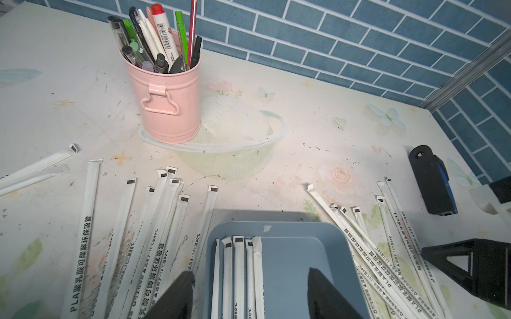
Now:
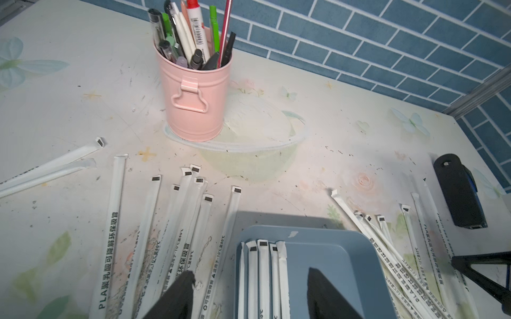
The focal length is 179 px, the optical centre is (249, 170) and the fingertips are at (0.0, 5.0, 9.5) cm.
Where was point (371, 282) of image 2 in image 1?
[344, 271]
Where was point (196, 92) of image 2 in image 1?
[165, 95]
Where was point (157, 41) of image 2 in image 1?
[121, 47]
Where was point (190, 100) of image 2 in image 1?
[160, 103]
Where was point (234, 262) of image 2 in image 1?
[209, 259]
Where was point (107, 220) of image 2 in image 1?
[80, 225]
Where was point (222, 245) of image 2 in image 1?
[197, 243]
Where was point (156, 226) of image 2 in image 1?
[131, 228]
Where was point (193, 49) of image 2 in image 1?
[162, 53]
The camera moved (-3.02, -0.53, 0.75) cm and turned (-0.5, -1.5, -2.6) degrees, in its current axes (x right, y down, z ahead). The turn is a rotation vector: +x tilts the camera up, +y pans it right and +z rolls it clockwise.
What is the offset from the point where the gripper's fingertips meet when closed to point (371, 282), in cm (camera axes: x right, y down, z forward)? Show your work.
Same point in image 1: (344, 271)
Lens distortion: small
Without the rotation = (344, 271) rotated by (0.5, 1.5, 2.6) degrees = (345, 275)
Shift in x = 345 − 371 = -26 px
Pixels from centre = 345 − 249 = 96 px
Depth = (focal length × move right − pixels from centre × move ahead) / shift = (179 × (-3.02) − 96 × 0.75) / (-26) = (-540.58 − 72) / (-26) = -612.58 / (-26) = 23.6 cm
Right of the camera ≈ 16.1 cm
Down from the camera ≈ 13.8 cm
From the fingertips = (right, down, depth) − fingertips = (16.1, 13.8, 23.6) − (0.0, 5.0, 9.5) = (16.1, 8.8, 14.1) cm
If I closed now, would that point be between the fingertips? no
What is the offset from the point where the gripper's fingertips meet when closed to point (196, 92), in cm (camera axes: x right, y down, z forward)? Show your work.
Same point in image 1: (165, 95)
Lens distortion: small
Without the rotation = (165, 95) rotated by (0.5, 1.5, 2.6) degrees = (174, 90)
Shift in x = 174 − 196 = -22 px
Pixels from centre = 174 − 249 = -75 px
Depth = (focal length × move right − pixels from centre × move ahead) / shift = (179 × (-3.02) − (-75) × 0.75) / (-22) = (-540.58 − (-56.25)) / (-22) = -484.33 / (-22) = 22.0 cm
Right of the camera ≈ -6.5 cm
Down from the camera ≈ -9.0 cm
From the fingertips = (right, down, depth) − fingertips = (-6.5, -9.0, 22.0) − (0.0, 5.0, 9.5) = (-6.5, -14.0, 12.5) cm
If I closed now, would that point be between the fingertips? no
